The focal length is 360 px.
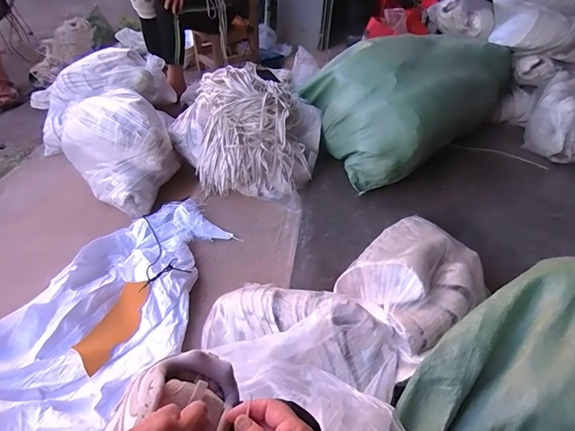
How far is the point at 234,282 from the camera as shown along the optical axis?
1029 millimetres

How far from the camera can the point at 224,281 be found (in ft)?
3.379

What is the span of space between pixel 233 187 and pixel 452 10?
1524 mm

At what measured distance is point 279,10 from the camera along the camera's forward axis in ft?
7.599

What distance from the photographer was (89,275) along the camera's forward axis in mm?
1007

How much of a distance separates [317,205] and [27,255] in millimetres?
960

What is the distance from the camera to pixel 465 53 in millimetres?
1361

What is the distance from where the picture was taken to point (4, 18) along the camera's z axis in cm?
211.3

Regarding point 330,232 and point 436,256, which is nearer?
point 436,256

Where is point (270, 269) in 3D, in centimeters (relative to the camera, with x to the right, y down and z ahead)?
(-5.0, 15.9, 106.8)

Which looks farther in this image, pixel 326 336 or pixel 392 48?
pixel 392 48

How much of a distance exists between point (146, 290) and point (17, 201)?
2.507 ft

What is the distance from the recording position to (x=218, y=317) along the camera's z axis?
33.56 inches

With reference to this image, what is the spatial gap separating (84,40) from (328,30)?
60.52 inches

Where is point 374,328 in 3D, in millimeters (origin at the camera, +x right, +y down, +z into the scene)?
(177, 230, 743)

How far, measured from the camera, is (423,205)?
131.8 cm

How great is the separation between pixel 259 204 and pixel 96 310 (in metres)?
0.612

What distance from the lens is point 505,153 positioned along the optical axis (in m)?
1.599

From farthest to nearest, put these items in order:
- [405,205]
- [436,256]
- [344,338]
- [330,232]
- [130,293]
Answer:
[405,205] > [330,232] > [130,293] > [436,256] > [344,338]

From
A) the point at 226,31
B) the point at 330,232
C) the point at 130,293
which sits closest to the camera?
the point at 130,293

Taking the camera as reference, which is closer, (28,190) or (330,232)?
(330,232)

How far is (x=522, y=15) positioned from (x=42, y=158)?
212.6 centimetres

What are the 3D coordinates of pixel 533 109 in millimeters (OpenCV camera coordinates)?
(1147, -492, 1674)
